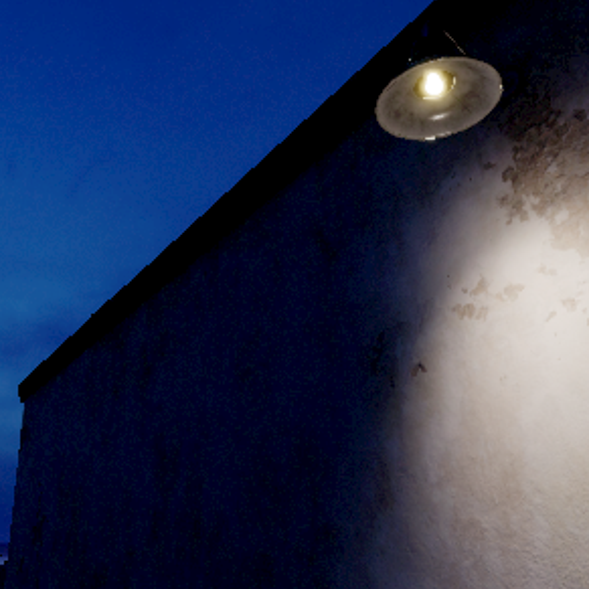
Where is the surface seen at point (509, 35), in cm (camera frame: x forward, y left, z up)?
(297, -94, 115)

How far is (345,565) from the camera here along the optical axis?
3.15 m

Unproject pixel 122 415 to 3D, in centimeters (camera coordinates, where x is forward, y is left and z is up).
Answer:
(580, 158, -111)

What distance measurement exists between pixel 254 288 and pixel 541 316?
2149 millimetres

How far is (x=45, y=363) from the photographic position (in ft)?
26.3

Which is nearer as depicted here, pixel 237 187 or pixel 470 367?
pixel 470 367

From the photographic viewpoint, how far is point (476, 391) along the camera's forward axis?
273cm

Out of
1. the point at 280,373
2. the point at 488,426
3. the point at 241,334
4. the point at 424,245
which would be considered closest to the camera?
the point at 488,426

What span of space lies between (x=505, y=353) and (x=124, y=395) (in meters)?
4.06

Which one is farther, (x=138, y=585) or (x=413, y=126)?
(x=138, y=585)

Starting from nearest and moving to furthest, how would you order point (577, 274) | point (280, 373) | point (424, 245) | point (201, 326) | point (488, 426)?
point (577, 274), point (488, 426), point (424, 245), point (280, 373), point (201, 326)

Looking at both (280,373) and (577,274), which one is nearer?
(577,274)

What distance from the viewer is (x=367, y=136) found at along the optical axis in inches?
144

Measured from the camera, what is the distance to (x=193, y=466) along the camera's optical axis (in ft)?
14.9

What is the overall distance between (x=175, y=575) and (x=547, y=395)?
122 inches

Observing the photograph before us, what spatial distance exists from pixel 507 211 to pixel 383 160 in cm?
90

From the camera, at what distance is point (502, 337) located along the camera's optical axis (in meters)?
2.68

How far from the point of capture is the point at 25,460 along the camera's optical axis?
27.1 feet

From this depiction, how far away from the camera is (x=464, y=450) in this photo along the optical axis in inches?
107

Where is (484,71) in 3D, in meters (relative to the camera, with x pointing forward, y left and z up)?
(2.43, -0.68, 0.81)

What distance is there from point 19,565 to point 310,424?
231 inches

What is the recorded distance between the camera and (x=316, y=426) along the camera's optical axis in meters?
3.52

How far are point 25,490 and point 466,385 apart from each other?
6.99 metres
